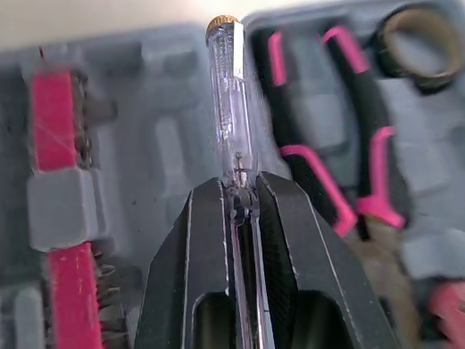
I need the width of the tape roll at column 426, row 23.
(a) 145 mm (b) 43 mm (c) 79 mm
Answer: b
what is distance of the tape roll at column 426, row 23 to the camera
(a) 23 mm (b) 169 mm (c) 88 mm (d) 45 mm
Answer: b
